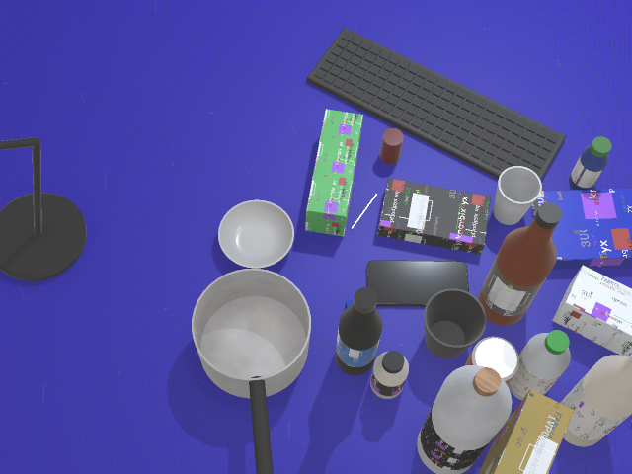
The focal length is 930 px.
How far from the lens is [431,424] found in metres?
1.219

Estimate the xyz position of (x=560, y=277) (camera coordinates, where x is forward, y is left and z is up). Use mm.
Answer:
(1474, -385, -65)

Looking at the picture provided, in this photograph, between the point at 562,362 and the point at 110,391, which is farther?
the point at 110,391

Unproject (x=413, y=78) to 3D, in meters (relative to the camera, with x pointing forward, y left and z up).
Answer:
(1.618, -0.168, 0.274)

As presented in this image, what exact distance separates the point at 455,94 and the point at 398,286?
37.6 cm

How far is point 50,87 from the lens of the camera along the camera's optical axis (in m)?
1.610

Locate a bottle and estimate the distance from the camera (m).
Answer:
(541, 363), 1.264 m

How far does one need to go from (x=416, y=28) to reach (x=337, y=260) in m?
0.486

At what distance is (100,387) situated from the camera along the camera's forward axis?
4.518ft

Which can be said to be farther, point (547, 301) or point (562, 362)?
point (547, 301)

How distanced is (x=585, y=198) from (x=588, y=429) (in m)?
0.395

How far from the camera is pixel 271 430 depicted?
4.447ft

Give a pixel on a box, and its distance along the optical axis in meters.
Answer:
(434, 216), 1.478 meters

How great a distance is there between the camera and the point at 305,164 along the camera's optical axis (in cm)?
155.5

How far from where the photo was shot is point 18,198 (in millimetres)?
1492

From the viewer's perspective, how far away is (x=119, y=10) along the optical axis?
66.45 inches

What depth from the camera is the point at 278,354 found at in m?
1.403

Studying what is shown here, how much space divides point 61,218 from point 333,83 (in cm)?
51.0
